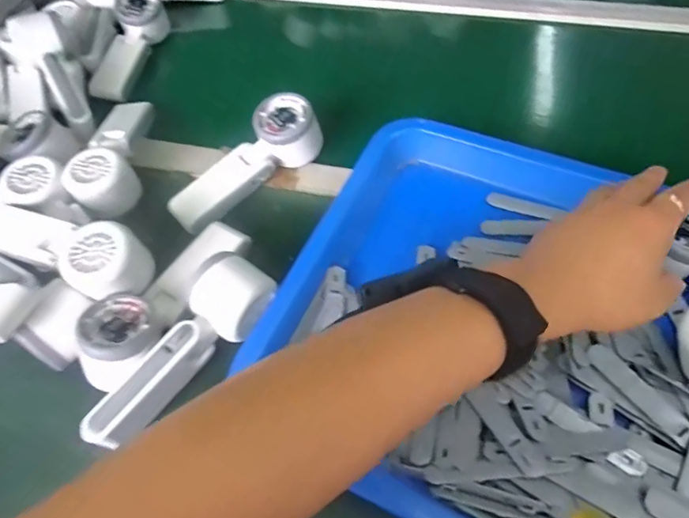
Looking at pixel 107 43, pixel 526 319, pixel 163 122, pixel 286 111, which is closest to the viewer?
pixel 526 319

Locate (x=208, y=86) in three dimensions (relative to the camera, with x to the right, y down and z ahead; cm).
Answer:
(-22.3, -28.1, 78.7)

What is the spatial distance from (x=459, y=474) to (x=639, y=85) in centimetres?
175.3

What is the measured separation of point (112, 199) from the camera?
48.6 centimetres

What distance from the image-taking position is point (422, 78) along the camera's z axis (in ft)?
5.083

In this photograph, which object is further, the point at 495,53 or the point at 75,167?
the point at 495,53

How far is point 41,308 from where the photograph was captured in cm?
37.9

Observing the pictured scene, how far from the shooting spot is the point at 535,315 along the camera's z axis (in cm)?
25.1

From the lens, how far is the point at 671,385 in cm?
36.4

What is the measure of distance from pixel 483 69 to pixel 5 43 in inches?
57.57

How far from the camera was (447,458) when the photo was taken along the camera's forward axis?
331 millimetres

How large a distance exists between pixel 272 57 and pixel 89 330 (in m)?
0.647

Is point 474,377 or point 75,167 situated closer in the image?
point 474,377

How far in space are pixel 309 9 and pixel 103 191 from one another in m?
0.462

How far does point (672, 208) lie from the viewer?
1.060 ft

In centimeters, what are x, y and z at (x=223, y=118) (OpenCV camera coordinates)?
(-21.2, -24.6, 84.7)

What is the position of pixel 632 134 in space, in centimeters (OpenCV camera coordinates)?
(100.9, -43.9, 175.3)

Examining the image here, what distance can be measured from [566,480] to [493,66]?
1640 mm

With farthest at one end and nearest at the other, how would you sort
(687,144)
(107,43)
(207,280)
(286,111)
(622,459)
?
(687,144) > (107,43) > (286,111) > (207,280) > (622,459)

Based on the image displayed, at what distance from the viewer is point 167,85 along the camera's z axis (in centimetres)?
71.0

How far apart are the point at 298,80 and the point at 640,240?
752mm

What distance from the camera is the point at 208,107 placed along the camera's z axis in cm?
80.9

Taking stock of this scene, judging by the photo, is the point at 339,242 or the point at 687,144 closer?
the point at 339,242
